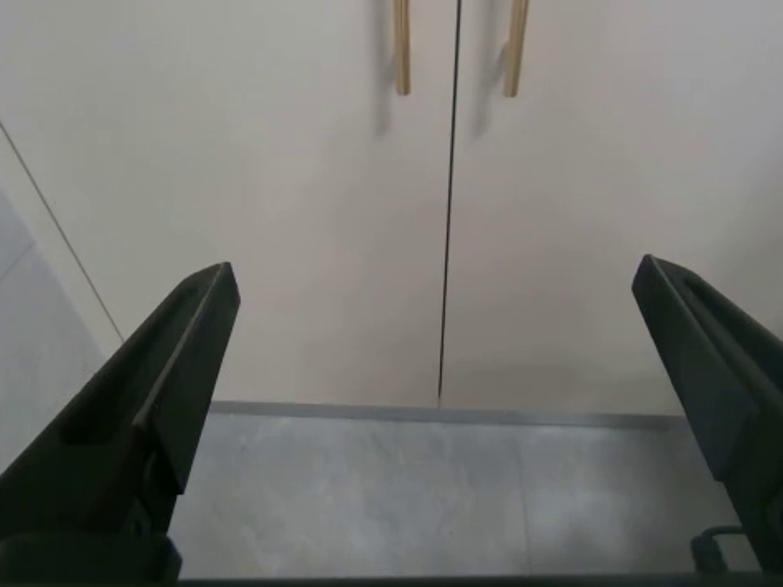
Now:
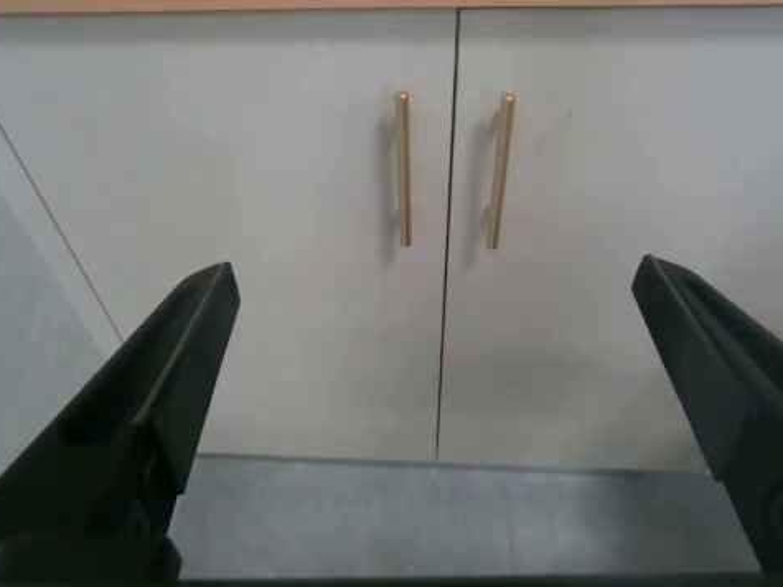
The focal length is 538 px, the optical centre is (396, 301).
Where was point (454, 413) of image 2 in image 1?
[458, 358]
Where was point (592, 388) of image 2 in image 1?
[614, 323]
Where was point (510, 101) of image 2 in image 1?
out of view
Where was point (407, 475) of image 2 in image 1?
[406, 429]
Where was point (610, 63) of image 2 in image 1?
out of view
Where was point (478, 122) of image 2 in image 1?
out of view
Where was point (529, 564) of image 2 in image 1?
[545, 525]
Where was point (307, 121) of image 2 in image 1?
out of view
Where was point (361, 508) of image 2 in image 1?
[354, 465]
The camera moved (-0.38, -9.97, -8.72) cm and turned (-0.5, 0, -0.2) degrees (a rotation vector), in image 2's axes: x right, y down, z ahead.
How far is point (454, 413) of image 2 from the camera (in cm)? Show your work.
Match in image 1: (458, 358)
Lens distortion: small
Corrected for the turn = (458, 358) rotated by (0.5, 0, 0.2) degrees = (458, 353)
Parallax in y = 353 − 413 = -60 px
Pixels from centre = 353 − 301 = 52 px
Depth = (focal length × move down − pixels from centre × move ahead) ÷ parallax = (538 × (-9.97) − 52 × (-8.72)) ÷ (-60) = (-5363.86 − (-453.44)) ÷ (-60) = -4910.42 ÷ (-60) = 81.8 cm
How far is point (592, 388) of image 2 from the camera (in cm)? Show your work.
Match in image 1: (614, 323)
Lens distortion: small
Corrected for the turn = (614, 323) rotated by (0.5, 0, 0.2) degrees = (614, 319)
Parallax in y = 319 − 388 = -69 px
Pixels from centre = 319 − 301 = 18 px
Depth = (focal length × move down − pixels from centre × move ahead) ÷ parallax = (538 × (-9.97) − 18 × (-8.72)) ÷ (-69) = (-5363.86 − (-156.96)) ÷ (-69) = -5206.9 ÷ (-69) = 75.5 cm
